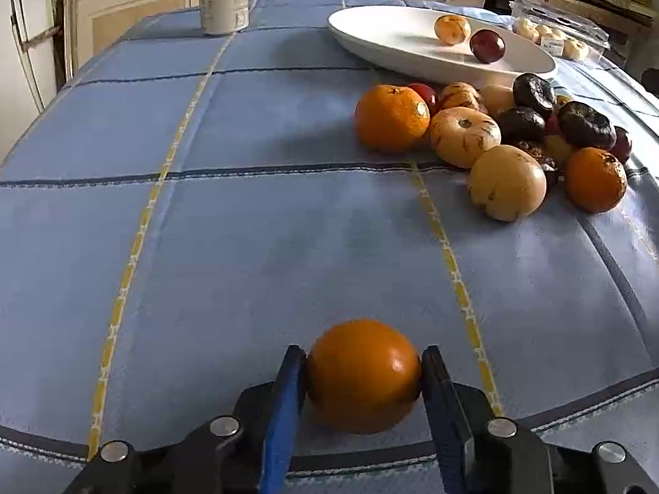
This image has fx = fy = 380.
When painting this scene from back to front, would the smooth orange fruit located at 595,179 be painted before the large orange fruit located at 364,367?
yes
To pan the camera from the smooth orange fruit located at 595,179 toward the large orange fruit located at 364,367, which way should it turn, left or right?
left
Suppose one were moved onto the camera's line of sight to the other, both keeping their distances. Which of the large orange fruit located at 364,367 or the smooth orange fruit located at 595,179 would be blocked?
the smooth orange fruit
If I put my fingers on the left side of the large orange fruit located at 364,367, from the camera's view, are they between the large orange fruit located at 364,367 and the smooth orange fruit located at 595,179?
no
